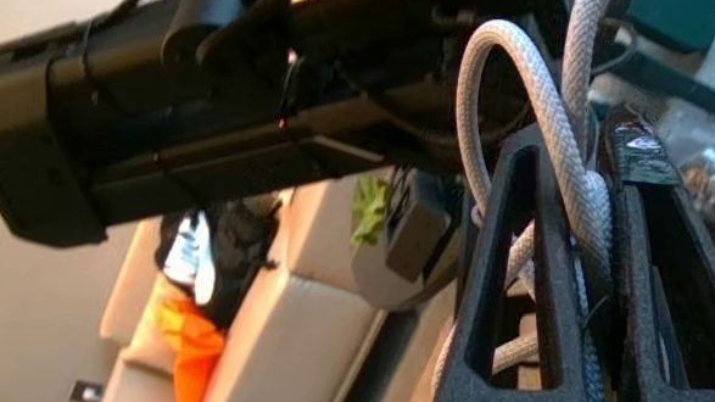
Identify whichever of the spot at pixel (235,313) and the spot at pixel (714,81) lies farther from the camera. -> spot at pixel (235,313)
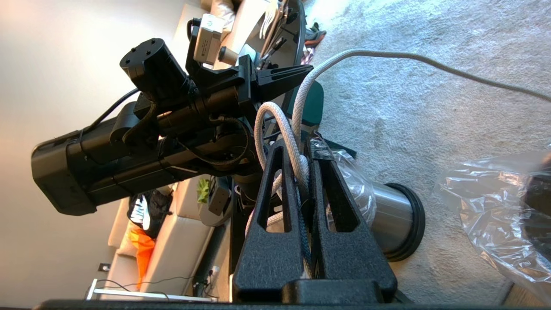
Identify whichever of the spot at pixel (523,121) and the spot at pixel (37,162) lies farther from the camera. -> spot at pixel (523,121)
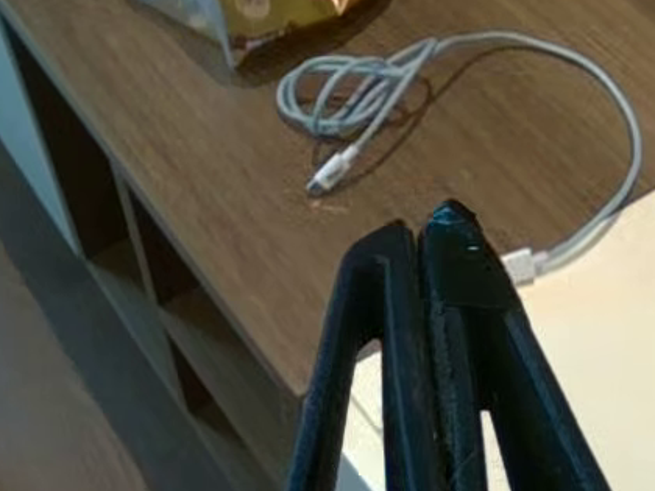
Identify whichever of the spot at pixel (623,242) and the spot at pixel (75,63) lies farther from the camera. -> spot at pixel (75,63)
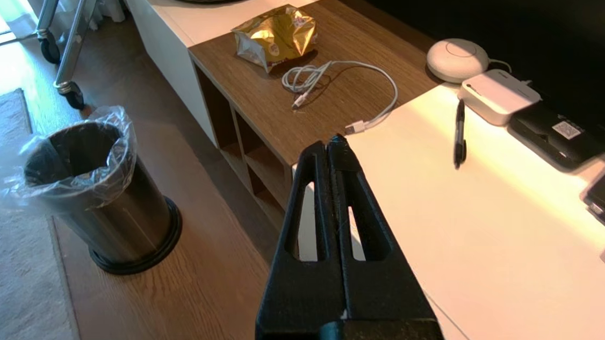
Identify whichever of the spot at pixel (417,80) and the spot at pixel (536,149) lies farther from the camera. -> spot at pixel (417,80)
